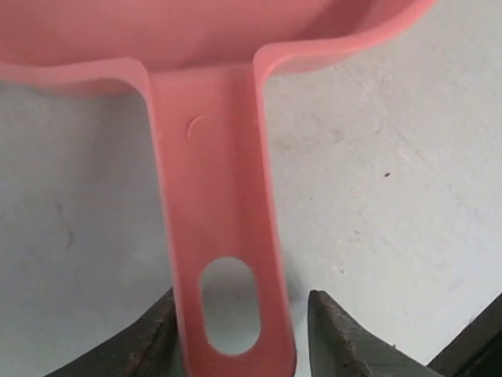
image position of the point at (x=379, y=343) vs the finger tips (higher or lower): lower
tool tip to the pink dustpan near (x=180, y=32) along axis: 56 mm
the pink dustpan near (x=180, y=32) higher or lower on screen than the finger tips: higher
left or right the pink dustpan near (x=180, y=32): left
